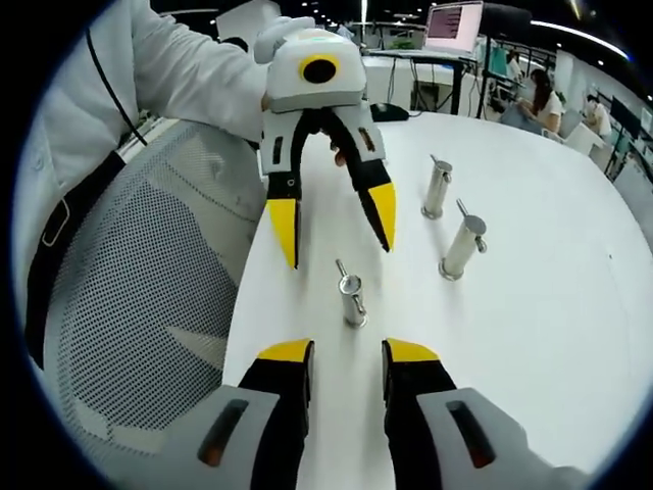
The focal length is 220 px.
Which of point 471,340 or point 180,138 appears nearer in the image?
point 471,340

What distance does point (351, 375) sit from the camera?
5.57 inches

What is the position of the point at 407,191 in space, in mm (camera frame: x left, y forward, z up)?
(-86, 258, 71)

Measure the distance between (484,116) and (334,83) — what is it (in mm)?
2158

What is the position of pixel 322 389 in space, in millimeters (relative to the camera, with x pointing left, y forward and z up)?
(12, 136, -105)

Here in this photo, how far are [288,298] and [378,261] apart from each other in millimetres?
89

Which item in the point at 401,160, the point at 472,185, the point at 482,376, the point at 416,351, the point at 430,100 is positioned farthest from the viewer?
the point at 430,100

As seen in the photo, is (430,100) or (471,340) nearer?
(471,340)

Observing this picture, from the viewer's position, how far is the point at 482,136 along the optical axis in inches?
14.27

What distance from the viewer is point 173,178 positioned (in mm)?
186

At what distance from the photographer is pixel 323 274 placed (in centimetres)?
19.9

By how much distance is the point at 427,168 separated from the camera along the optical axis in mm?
286

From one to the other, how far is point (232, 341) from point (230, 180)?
0.21 meters

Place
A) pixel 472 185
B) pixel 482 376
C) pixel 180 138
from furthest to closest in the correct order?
1. pixel 472 185
2. pixel 180 138
3. pixel 482 376

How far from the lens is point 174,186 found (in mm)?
189

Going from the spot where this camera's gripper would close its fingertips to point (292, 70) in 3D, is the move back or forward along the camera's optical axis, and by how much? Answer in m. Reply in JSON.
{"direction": "back", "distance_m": 0.020}

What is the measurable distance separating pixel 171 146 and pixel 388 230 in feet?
0.84

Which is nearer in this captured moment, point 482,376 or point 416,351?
point 416,351

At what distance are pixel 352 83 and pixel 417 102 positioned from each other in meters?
2.34

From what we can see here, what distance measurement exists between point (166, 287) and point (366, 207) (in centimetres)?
21.1

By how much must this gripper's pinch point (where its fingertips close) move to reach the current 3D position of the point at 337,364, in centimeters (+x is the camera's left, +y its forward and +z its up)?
(0.5, 2.2, -2.7)

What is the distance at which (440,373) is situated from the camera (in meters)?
0.07

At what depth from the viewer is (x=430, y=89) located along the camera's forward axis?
1.62m

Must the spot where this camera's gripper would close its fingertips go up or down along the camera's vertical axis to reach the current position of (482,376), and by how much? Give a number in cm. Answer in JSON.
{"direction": "down", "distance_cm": 4.0}

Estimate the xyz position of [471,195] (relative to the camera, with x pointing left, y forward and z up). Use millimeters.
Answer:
(-178, 245, 70)

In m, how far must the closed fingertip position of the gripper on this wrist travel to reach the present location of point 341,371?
0.04

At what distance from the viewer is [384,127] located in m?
0.39
